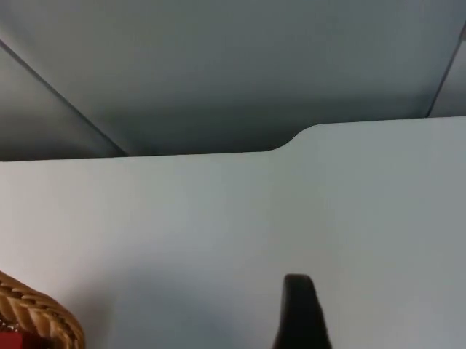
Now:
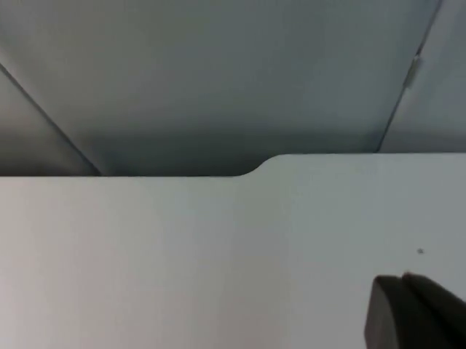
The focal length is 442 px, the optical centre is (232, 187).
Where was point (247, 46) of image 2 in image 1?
out of view
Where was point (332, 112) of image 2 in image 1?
[376, 72]
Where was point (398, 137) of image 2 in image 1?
[454, 97]
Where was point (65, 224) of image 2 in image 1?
[88, 209]
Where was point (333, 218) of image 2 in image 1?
[380, 195]
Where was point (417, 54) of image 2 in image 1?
out of view
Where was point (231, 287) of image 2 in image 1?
[267, 274]
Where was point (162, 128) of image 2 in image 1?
[183, 101]
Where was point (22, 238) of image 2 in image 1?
[45, 225]
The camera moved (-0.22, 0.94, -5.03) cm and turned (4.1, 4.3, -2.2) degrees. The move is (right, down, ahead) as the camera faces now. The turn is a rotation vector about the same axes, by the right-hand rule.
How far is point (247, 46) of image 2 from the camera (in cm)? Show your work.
In image 1: out of view, so can't triangulate
Estimated depth ≈ 41.2 cm
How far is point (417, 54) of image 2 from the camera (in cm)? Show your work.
In image 1: out of view, so can't triangulate
Estimated depth ≈ 40.3 cm
